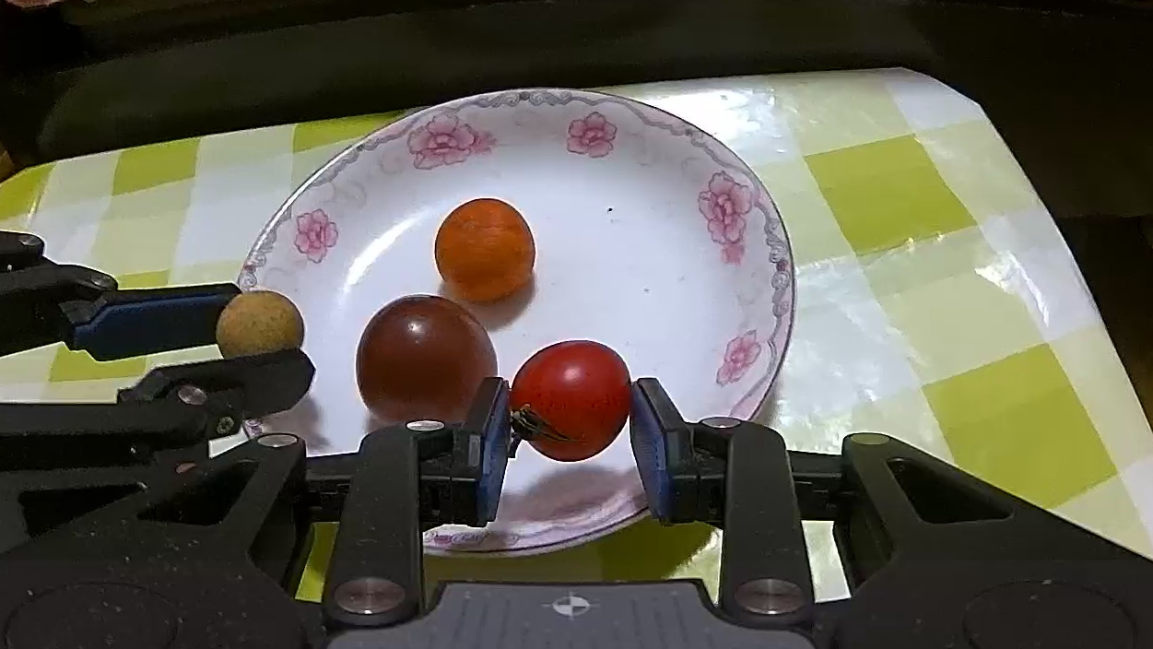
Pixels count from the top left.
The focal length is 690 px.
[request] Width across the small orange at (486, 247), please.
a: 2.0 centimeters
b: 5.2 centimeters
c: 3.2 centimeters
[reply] c
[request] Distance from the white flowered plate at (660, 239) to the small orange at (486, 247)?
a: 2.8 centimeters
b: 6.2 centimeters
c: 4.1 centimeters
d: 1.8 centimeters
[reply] b
